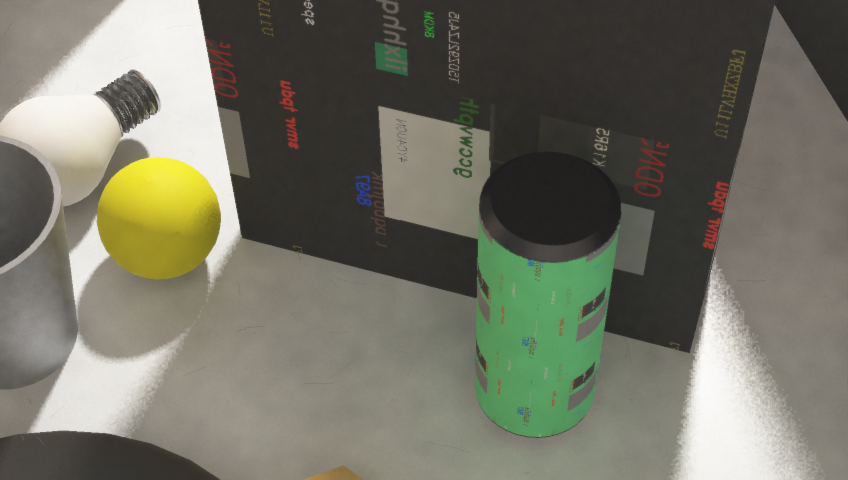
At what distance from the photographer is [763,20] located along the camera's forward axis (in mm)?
487

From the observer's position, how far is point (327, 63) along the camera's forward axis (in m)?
0.57

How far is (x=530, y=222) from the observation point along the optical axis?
52.4cm

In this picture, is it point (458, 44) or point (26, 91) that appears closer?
point (458, 44)

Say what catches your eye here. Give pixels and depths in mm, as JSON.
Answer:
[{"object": "can", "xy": [543, 290], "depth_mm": 532}]

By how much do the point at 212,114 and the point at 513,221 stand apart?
0.27m

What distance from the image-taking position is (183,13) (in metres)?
0.79

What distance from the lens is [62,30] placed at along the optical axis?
2.571ft

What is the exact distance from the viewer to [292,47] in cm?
57.4

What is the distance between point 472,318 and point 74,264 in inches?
7.58

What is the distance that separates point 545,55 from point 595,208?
0.06 meters

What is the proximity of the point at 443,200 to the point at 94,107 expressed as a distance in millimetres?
187

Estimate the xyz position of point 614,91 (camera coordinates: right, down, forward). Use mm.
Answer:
(71, -56, 535)

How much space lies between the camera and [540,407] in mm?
597

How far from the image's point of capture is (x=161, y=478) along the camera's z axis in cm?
59.0

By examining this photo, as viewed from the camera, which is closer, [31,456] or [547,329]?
[547,329]

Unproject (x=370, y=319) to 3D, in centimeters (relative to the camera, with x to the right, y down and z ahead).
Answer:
(-2.5, 3.7, 66.2)

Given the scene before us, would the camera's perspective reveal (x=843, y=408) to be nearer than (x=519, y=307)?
No
